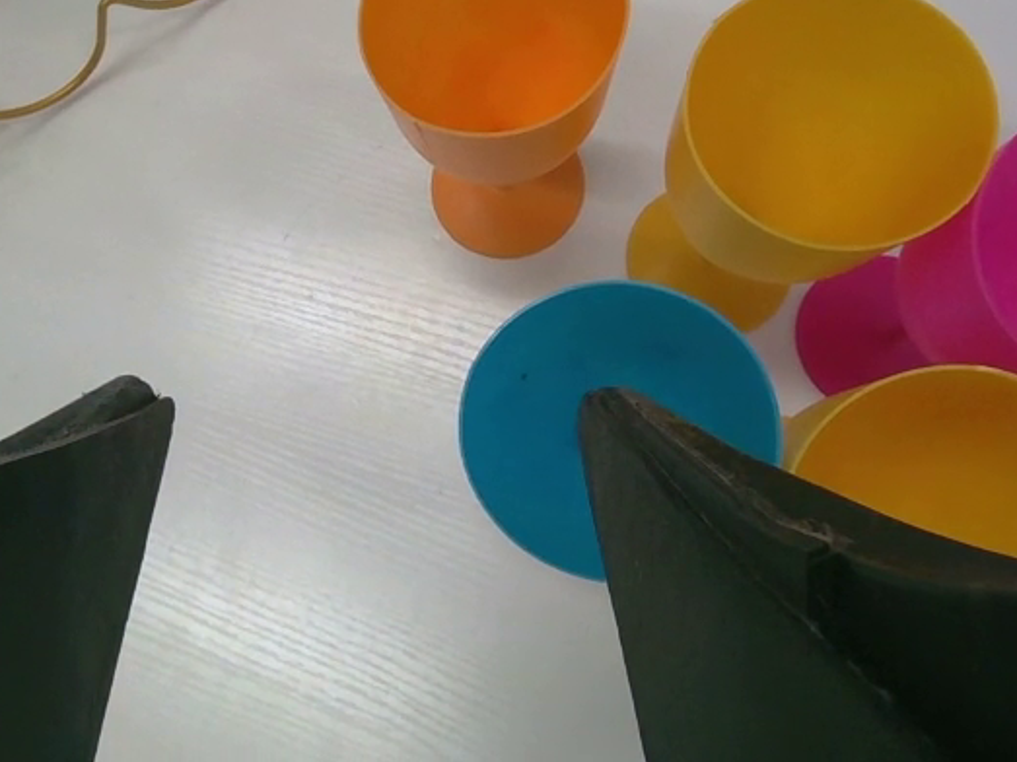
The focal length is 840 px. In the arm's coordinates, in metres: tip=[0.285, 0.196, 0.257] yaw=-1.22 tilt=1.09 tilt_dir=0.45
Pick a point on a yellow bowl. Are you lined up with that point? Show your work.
Yellow bowl: pixel (949, 446)
Spot straight below the gripper: (470, 447)
Gap right in the image ≈ 0.148 m
Gap up in the image ≈ -0.004 m
Image right, in the arm's axes = (cos(yaw), sin(yaw)) = (cos(-1.22), sin(-1.22)) = (0.344, -0.939)
Image up, in the arm's axes = (-sin(yaw), cos(yaw)) = (0.939, 0.344)
Move = gap right × image right + gap up × image up = 0.148 × (0.344, -0.939) + (-0.004) × (0.939, 0.344) = (0.047, -0.140) m
New position = tip + move = (0.285, 0.196) + (0.047, -0.140) = (0.332, 0.056) m
Length of the move = √(0.047² + (-0.140)²) = 0.148 m
Lined up (within 0.02 m)? 0.148 ≥ 0.02, so no
